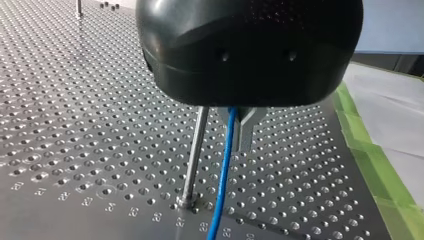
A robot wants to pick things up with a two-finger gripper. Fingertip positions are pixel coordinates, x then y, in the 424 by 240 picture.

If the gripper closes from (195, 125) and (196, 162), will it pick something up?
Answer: Yes

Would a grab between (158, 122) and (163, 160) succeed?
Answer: No

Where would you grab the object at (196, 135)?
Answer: [[184, 146], [209, 139]]

